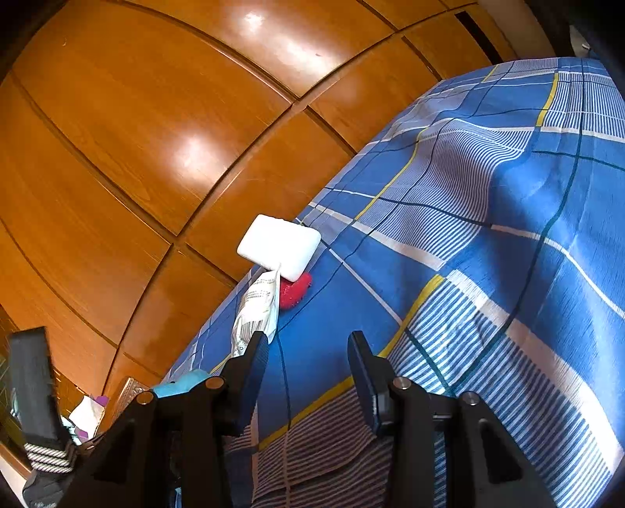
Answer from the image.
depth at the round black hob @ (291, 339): can't see any round black hob
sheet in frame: Y
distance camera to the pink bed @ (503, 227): not in view
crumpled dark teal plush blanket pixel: not in frame
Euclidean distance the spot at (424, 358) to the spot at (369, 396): 39 mm
